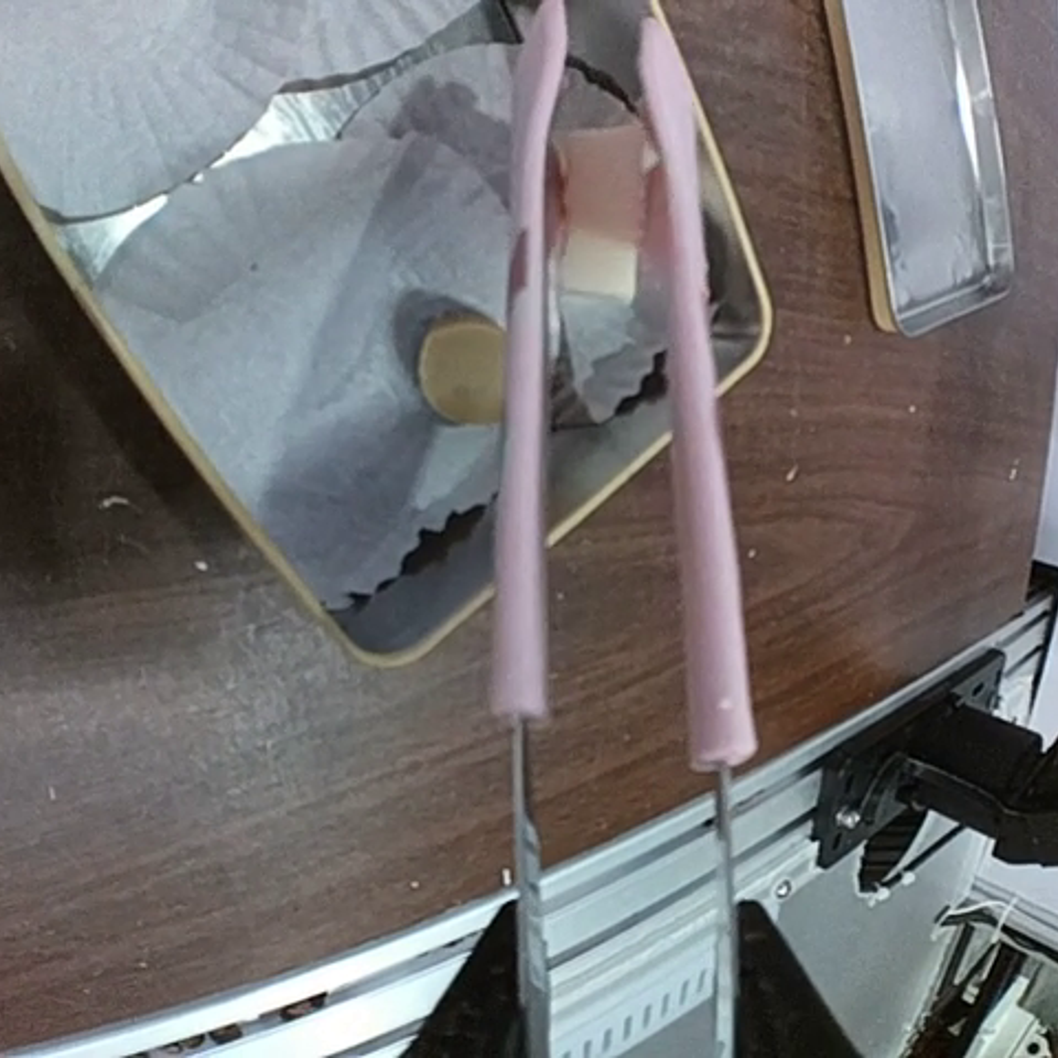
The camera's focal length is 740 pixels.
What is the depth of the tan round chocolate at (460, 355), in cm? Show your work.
Actual span ≈ 2.3 cm
Endpoints: (459, 424), (462, 316)
Span in pixels = √((462 - 459)² + (424 - 316)²) = 108 px
Depth = focal length · actual span / span in pixels = 740 · 2.3 / 108 = 15.8 cm
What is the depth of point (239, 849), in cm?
15.6
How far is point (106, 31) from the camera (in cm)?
9.2
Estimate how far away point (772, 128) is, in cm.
21.3
